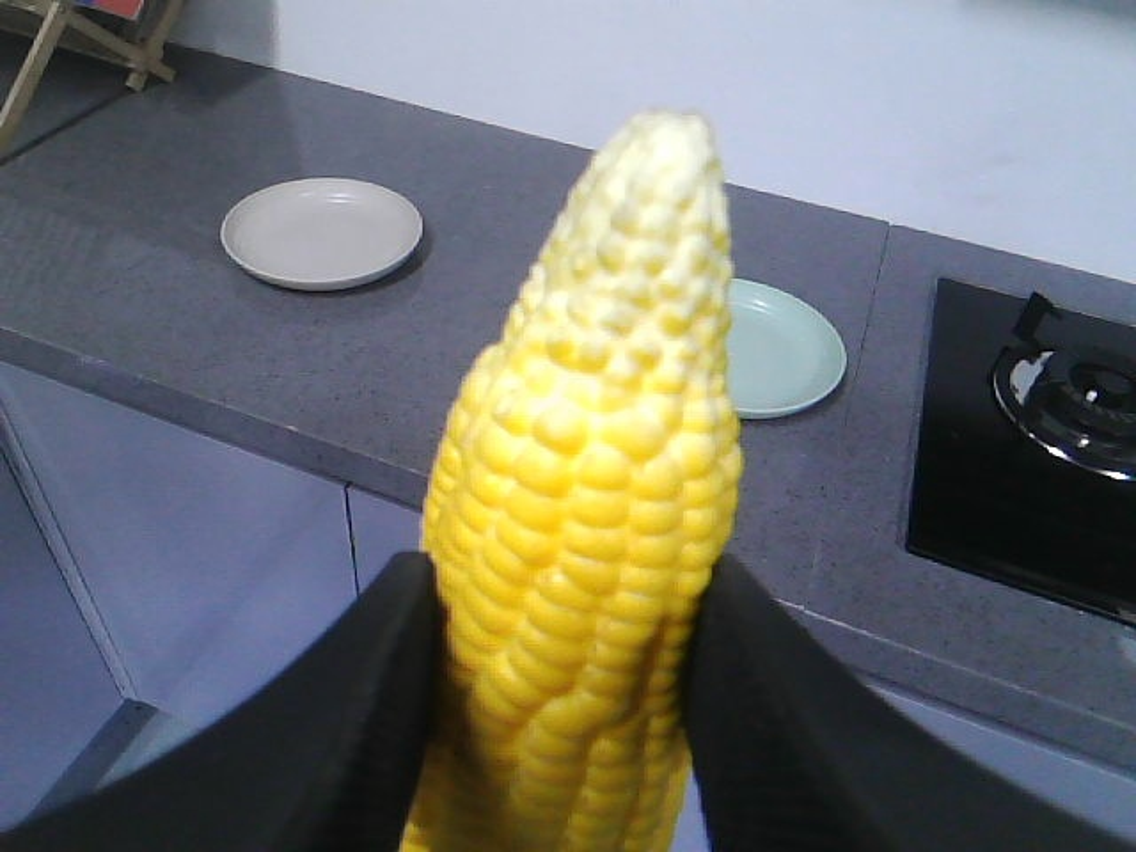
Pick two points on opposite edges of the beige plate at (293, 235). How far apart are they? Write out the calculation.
True size ≈ 19.7 cm
Edges: (220, 235), (421, 235)
Size in the image = 421 - 220 = 201 px
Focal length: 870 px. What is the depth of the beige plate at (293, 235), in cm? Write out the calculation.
Distance from the camera = focal length * true size / size in the image = 870 * 19.7 / 201 = 85.3 cm
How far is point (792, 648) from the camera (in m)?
0.093
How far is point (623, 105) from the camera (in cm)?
106.8
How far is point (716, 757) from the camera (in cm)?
10.0
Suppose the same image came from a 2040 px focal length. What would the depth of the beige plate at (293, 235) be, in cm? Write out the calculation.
Distance from the camera = focal length * true size / size in the image = 2040 * 19.7 / 201 = 199.9 cm
